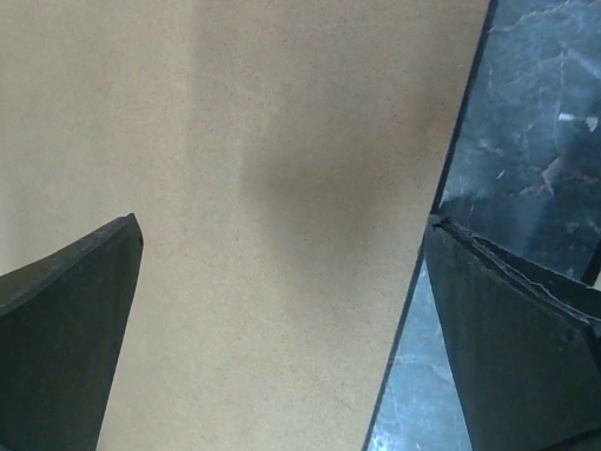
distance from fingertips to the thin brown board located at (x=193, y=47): 80mm
